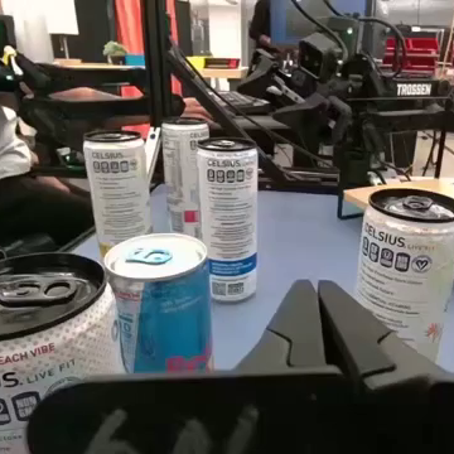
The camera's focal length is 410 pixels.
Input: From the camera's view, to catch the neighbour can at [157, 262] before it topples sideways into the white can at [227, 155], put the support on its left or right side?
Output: right
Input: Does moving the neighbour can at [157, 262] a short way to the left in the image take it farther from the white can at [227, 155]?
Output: yes
